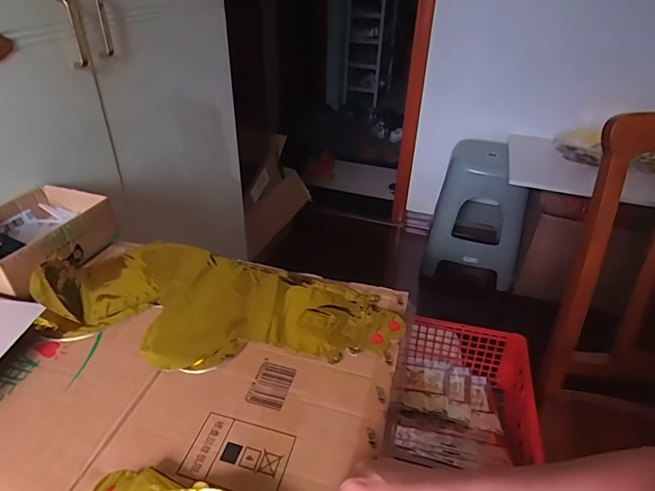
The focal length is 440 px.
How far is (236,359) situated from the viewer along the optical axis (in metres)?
0.49

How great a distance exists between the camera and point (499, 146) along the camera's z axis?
2.26 meters

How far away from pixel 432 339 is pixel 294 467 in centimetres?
64.4

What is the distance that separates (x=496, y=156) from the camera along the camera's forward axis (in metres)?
2.11

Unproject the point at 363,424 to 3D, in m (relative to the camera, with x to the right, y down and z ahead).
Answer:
(0.037, 0.180, 0.438)

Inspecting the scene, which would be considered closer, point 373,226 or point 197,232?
point 197,232

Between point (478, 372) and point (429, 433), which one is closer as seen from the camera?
point (429, 433)

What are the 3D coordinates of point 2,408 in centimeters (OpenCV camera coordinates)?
(-32.6, 16.4, 43.8)

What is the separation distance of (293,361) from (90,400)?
21.2 centimetres

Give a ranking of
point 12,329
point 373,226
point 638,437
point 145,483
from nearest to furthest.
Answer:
point 145,483 < point 12,329 < point 638,437 < point 373,226

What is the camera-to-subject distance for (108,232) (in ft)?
2.21

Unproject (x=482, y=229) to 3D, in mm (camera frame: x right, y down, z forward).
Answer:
(898, -93, 2529)

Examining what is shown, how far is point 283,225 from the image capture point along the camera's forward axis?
2.30m

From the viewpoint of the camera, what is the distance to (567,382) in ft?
3.07

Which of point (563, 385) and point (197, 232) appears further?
point (197, 232)

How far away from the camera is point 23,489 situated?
37.0 centimetres

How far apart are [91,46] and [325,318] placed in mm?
617

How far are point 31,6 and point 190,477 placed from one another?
0.69 metres

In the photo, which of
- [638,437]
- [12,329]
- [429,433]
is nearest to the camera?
[12,329]

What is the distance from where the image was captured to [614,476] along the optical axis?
32.3 cm

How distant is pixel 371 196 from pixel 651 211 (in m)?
1.54

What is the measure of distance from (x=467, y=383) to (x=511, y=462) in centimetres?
22.7

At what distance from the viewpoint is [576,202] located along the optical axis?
1762mm
